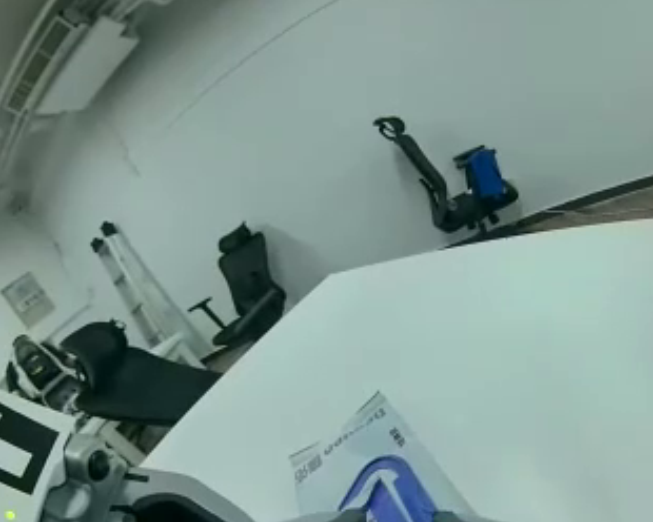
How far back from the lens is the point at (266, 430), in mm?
327
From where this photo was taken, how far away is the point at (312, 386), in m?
0.357
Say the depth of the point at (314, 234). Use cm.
270.7
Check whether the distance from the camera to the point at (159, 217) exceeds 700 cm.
No
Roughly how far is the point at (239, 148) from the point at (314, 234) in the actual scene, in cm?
91.9
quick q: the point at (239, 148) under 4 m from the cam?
Yes
